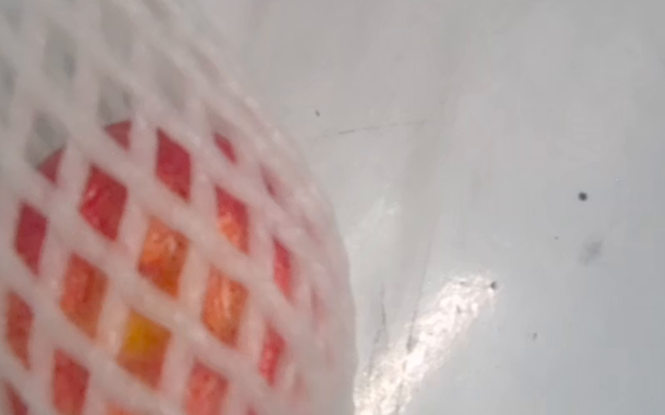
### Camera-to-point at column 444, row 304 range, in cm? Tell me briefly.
It's 14.8 centimetres away.

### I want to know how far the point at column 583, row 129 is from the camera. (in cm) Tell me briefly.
17.0 centimetres.

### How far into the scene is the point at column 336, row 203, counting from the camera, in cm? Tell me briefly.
14.1 centimetres, roughly.

